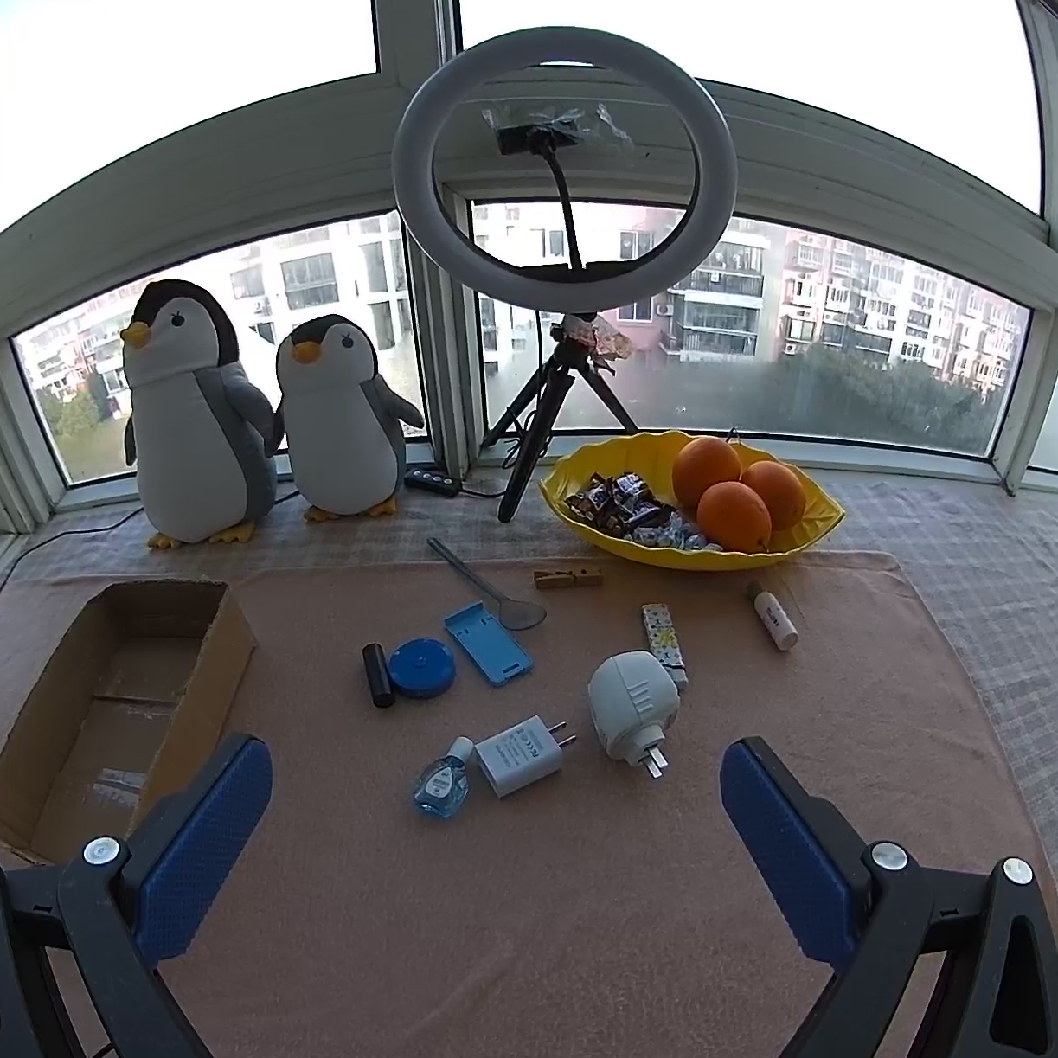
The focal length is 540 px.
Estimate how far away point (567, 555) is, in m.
0.502
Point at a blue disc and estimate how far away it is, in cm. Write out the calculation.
Location: (422, 663)
Edges: (387, 667), (454, 667)
Apparent size = 454 - 387 = 67 px
Real size ≈ 5.0 cm
Depth = focal length * real size / apparent size = 540 * 5.0 / 67 = 40.3 cm
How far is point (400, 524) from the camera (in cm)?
55.8
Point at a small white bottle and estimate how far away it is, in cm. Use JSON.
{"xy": [783, 632], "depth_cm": 38.6}
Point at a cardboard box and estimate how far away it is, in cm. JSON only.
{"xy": [125, 714], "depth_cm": 37.2}
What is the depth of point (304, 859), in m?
0.293
